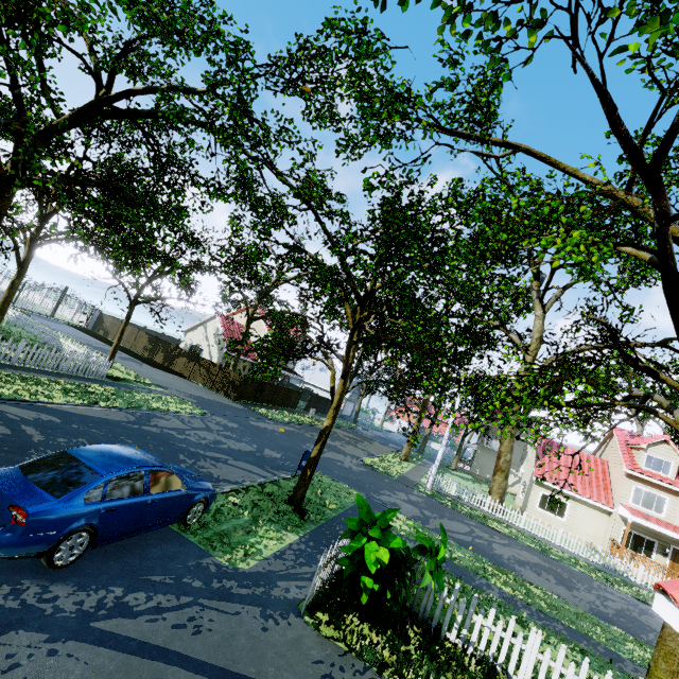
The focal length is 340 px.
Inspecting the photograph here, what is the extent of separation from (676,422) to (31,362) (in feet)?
70.3

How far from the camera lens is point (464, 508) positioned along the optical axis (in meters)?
21.9

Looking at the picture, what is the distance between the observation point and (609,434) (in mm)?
29062

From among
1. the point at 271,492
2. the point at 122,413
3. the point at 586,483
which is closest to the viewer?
the point at 271,492

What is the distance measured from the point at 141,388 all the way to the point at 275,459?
30.6ft

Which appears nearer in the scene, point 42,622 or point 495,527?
point 42,622

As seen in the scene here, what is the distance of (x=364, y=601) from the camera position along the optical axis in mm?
6324

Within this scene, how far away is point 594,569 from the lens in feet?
64.2

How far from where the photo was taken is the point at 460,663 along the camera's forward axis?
656cm

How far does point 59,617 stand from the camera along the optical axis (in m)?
4.48

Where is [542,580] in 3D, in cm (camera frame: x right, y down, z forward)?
(848, 1007, 1416)

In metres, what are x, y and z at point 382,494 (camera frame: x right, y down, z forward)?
(2.22, 8.02, 17.52)

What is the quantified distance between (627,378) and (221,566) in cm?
1315

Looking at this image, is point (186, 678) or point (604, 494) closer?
point (186, 678)

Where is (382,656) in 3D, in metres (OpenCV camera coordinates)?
(0.75, 5.54, 5.94)

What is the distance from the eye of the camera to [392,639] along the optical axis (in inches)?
256

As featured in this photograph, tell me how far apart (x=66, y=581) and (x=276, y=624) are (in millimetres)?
3344

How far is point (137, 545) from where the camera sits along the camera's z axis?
648 centimetres

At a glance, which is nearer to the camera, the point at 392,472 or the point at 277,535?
the point at 277,535

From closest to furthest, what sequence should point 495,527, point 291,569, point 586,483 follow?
point 291,569 → point 495,527 → point 586,483

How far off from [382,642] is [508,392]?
5.71 metres

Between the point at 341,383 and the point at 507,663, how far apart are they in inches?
312

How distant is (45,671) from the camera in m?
3.81
